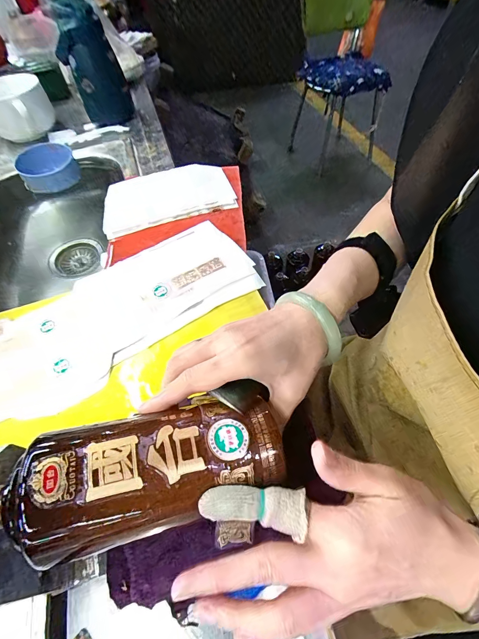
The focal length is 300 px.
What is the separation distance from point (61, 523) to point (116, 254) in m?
0.386

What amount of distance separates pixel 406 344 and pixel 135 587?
27.7cm

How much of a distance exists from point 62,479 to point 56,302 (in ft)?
1.037

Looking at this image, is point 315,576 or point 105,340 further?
point 105,340

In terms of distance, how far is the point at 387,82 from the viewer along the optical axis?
174.2 centimetres

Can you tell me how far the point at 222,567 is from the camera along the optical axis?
0.166 metres

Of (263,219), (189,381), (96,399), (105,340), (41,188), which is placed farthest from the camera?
(263,219)

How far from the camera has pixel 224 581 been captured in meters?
0.161

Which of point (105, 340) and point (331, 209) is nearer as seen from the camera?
point (105, 340)

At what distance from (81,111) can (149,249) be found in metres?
0.590

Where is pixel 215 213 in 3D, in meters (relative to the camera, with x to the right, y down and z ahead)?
(-0.040, -0.173, 0.520)

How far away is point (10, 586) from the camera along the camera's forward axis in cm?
18.9

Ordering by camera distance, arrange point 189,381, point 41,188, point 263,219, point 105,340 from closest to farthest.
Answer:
point 189,381
point 105,340
point 41,188
point 263,219

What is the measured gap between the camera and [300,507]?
175 millimetres

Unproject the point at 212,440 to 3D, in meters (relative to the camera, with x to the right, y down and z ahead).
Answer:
(-0.018, 0.081, 0.197)

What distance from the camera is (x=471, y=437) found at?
0.166m

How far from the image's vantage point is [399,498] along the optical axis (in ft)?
0.583

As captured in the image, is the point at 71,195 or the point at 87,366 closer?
the point at 87,366

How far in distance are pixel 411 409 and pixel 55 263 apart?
2.012ft

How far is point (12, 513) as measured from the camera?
179mm

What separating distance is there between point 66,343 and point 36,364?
1.58 inches

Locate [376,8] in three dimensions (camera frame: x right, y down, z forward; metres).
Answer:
(0.792, -1.781, 1.855)

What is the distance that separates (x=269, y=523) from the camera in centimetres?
17.5
